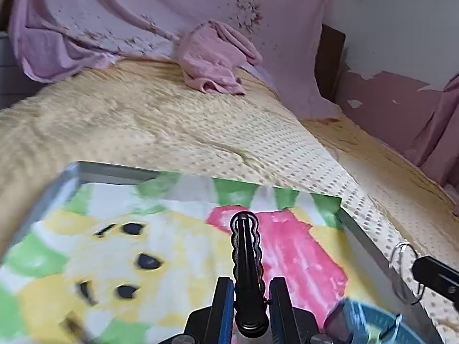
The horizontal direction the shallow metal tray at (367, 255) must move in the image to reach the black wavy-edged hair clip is left.
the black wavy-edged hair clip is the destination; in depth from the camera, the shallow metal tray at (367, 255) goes closer
